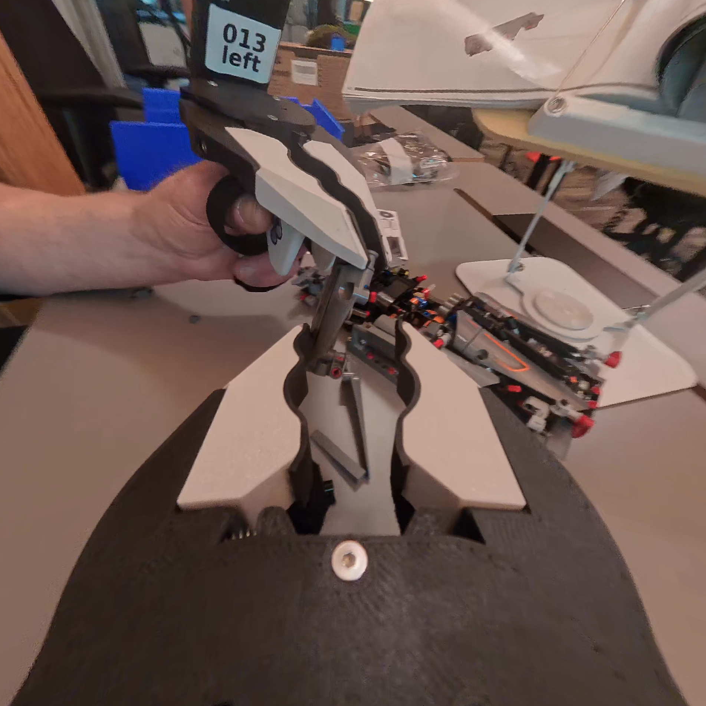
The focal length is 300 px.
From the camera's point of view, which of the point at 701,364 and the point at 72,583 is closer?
the point at 72,583

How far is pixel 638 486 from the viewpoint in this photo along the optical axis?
0.217 metres

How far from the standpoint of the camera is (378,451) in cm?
21.9

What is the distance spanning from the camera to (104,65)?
12.891 feet

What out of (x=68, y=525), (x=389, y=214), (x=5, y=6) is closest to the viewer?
(x=68, y=525)

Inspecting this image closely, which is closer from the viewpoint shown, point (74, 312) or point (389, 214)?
point (74, 312)

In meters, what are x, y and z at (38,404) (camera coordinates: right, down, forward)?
(-0.231, 0.038, 0.219)

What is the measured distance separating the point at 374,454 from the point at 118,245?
275 millimetres

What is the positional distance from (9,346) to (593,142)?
1.862ft

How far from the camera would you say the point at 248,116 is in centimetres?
16.1

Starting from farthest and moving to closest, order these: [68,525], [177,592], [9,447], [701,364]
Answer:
[701,364]
[9,447]
[68,525]
[177,592]

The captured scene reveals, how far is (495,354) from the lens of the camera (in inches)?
8.49

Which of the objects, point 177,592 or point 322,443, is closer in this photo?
point 177,592

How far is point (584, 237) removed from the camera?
48.7 centimetres

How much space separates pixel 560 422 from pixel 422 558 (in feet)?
0.690

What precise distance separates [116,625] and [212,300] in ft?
1.009

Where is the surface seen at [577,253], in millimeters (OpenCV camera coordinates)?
(335, -149, 447)

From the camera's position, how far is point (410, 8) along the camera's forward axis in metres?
0.266

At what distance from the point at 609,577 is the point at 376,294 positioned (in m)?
0.230

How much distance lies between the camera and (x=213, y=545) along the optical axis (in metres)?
0.055

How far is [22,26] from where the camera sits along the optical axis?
0.744 metres

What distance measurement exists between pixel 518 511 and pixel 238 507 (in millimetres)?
57

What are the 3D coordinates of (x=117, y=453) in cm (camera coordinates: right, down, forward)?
(-15.9, 6.8, 20.1)
